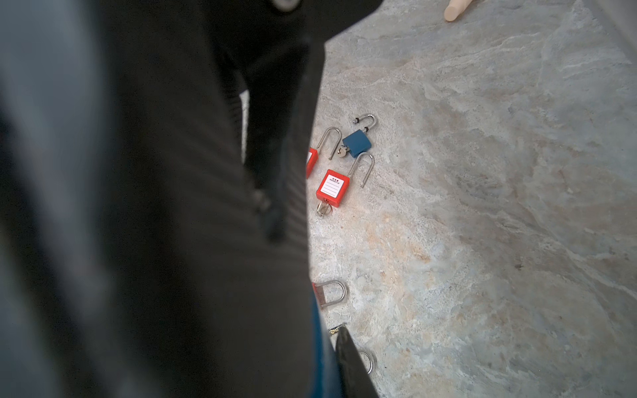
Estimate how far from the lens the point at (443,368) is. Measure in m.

The camera is 0.280 m from the point at (443,368).

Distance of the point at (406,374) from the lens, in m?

Somewhere near 0.285 m.

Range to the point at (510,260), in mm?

I'd say 302 mm.

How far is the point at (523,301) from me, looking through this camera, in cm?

Roughly 28.7 cm from the viewpoint.

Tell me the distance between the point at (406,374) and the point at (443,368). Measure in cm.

4.5 cm or so.

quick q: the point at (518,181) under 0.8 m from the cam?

Yes.

